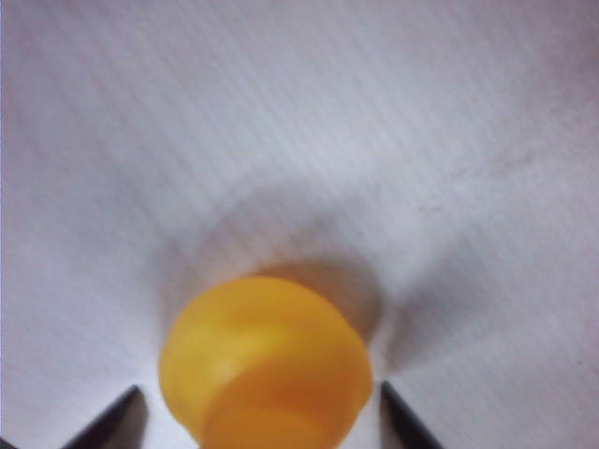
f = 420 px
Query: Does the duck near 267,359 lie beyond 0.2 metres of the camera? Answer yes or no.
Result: no
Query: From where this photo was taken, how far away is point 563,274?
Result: The camera sees point 563,274 at a depth of 0.094 metres.
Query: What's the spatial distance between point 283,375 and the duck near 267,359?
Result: Point 283,375 and the duck near 267,359 sit about 0.004 metres from each other.
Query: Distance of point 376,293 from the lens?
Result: Seen from the camera, point 376,293 lies at a depth of 0.099 metres.
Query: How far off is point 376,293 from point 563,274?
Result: A string stretched from point 563,274 to point 376,293 would measure 0.041 metres.
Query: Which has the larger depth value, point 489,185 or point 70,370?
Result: Looking at point 489,185 and point 70,370, the one further back is point 70,370.
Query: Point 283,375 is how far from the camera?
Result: Point 283,375 sits 0.079 metres from the camera.
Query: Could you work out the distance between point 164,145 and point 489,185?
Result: Measured in 3D, the distance from point 164,145 to point 489,185 is 0.067 metres.
